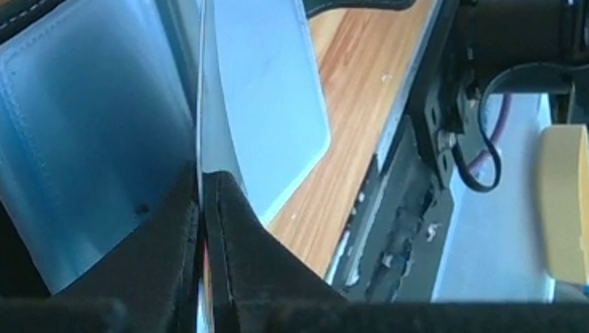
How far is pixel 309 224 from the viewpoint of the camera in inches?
10.68

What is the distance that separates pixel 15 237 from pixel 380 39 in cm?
23.9

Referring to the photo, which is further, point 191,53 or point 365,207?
point 365,207

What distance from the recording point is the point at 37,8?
0.444 feet

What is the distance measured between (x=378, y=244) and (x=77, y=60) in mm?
232

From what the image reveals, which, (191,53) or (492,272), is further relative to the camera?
(492,272)

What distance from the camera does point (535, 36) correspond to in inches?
16.19

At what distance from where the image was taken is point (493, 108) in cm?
54.0

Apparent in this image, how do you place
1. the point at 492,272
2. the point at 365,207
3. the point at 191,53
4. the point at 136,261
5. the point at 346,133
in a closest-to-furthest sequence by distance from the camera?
the point at 136,261, the point at 191,53, the point at 346,133, the point at 365,207, the point at 492,272

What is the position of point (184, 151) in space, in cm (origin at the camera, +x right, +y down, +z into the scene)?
(-2.7, -0.4, 16.9)

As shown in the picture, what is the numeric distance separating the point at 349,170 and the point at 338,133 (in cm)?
2.0

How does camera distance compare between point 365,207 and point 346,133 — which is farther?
point 365,207

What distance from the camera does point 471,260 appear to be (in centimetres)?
50.6

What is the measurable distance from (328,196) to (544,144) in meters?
0.536

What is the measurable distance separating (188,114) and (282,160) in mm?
60

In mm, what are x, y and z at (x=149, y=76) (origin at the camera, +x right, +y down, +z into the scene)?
(-33, -21, 154)

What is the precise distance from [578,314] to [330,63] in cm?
25.3

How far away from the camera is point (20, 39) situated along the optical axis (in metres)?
0.123

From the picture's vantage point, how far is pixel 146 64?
0.154 metres

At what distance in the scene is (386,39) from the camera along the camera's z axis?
1.126ft

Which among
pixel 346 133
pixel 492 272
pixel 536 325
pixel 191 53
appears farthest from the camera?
pixel 492 272

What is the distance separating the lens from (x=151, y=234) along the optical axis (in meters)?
0.104

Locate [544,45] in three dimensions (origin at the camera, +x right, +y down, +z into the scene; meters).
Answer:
(0.142, -0.070, 0.410)
